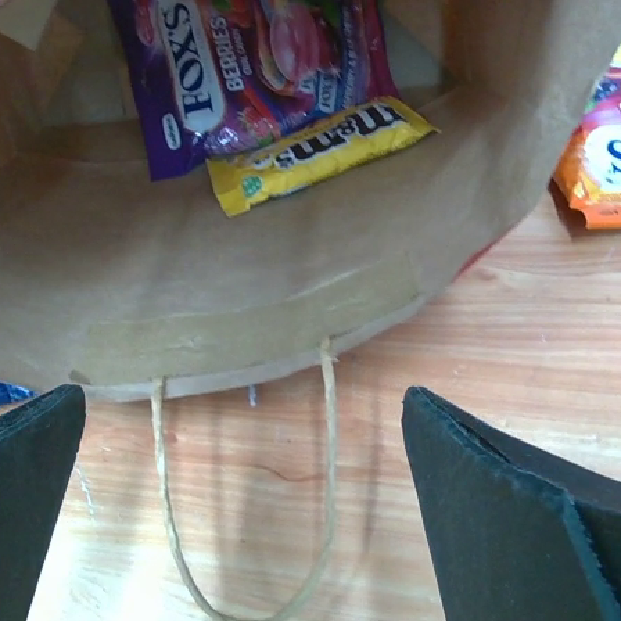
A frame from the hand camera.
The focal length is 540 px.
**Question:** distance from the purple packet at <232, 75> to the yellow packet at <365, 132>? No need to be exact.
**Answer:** about 0.10 m

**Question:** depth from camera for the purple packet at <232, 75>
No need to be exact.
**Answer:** about 0.36 m

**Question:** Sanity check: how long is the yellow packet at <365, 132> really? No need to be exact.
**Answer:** about 0.14 m

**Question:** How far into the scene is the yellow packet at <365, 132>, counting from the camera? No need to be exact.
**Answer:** about 0.32 m

